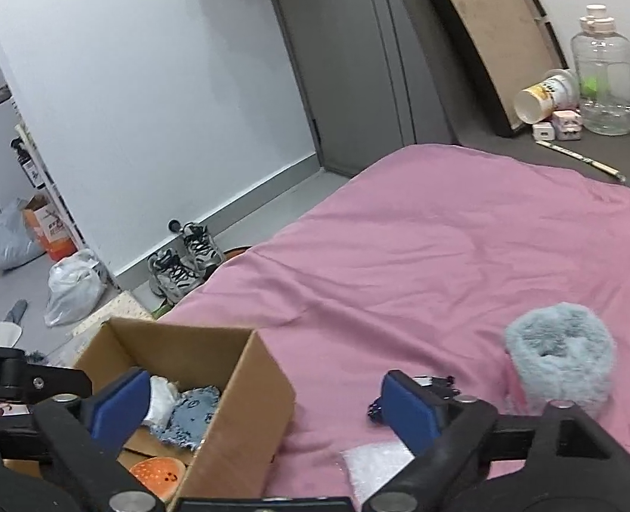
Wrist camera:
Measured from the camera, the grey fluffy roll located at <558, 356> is 26.0 centimetres away.
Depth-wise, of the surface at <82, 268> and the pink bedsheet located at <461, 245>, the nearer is the pink bedsheet located at <461, 245>.
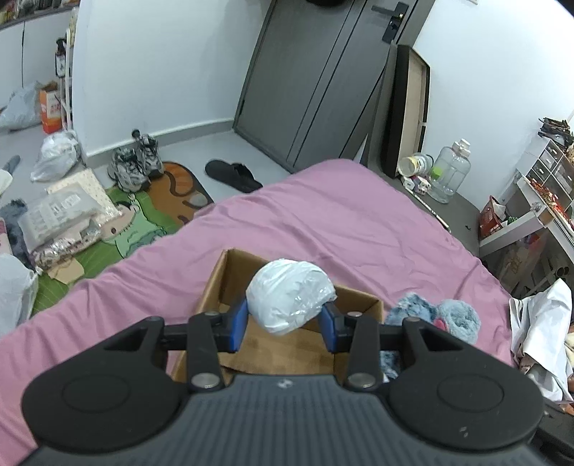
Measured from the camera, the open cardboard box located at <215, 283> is 21.1 centimetres away.
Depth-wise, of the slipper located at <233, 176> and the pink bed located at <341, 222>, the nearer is the pink bed.
